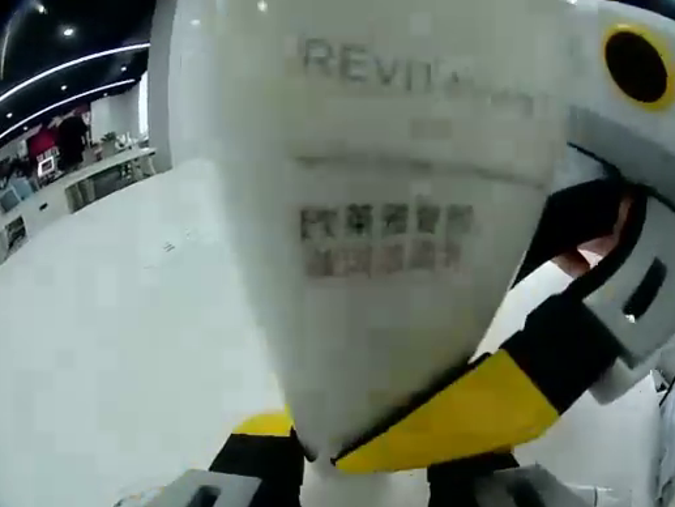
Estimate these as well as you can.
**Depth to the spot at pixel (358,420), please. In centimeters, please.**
6 centimeters

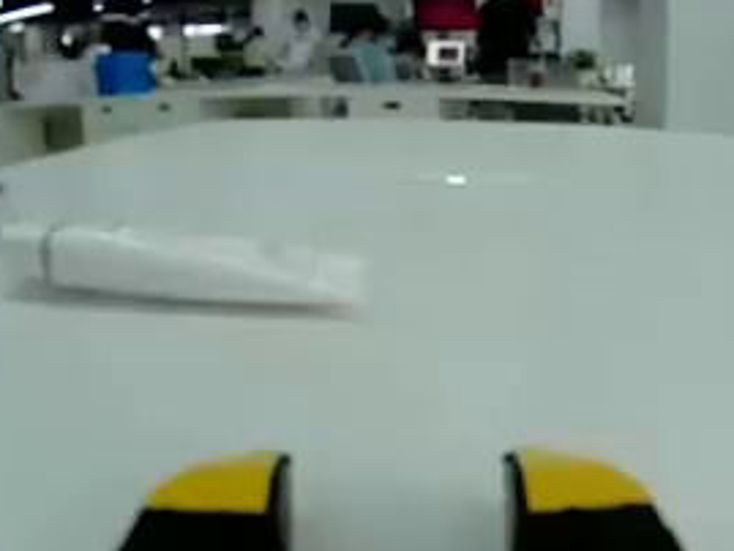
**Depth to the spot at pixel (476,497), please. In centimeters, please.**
15 centimeters

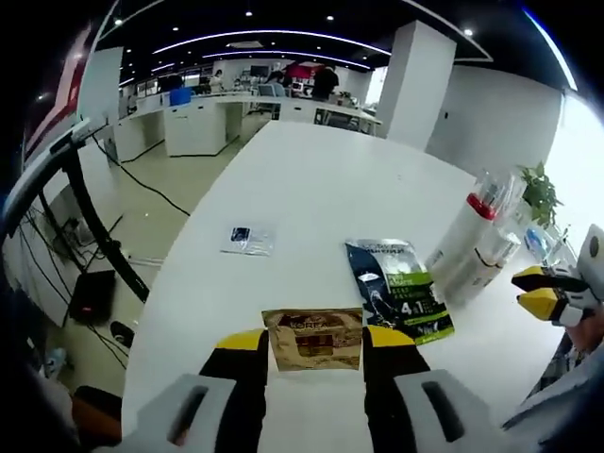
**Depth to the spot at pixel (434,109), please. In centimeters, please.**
183 centimeters

